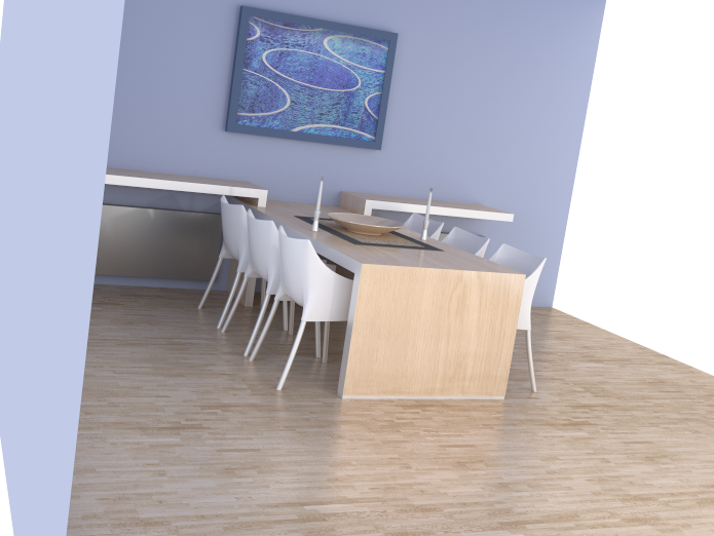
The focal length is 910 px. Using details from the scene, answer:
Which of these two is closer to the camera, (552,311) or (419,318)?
(419,318)

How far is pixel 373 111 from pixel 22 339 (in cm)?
430

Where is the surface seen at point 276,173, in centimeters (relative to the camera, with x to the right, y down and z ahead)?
(-60, -72, 682)

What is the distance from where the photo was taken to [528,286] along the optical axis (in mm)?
5292

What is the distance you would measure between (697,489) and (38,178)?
3.18 metres

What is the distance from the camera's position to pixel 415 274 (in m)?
4.78

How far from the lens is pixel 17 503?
9.38 feet

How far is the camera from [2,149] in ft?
15.7

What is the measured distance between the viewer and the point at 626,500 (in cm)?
401

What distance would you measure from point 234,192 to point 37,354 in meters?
3.64

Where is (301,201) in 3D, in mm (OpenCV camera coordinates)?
(-425, -507, 6949)

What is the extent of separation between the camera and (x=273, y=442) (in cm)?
403

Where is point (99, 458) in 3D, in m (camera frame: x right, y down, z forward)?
(-1.01, 0.75, 3.57)

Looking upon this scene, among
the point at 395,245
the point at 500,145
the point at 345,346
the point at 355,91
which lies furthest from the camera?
the point at 500,145

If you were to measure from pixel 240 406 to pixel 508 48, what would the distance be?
168 inches

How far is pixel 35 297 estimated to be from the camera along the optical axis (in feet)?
9.29

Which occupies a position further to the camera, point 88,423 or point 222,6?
point 222,6

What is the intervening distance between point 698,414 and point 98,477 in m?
3.63

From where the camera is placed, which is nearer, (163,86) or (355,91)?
(163,86)

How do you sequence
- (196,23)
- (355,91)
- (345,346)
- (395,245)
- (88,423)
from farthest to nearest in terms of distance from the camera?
1. (355,91)
2. (196,23)
3. (395,245)
4. (345,346)
5. (88,423)

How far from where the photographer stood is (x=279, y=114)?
21.8ft

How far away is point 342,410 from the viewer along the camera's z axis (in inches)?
181

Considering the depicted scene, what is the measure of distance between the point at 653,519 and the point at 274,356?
7.54 ft
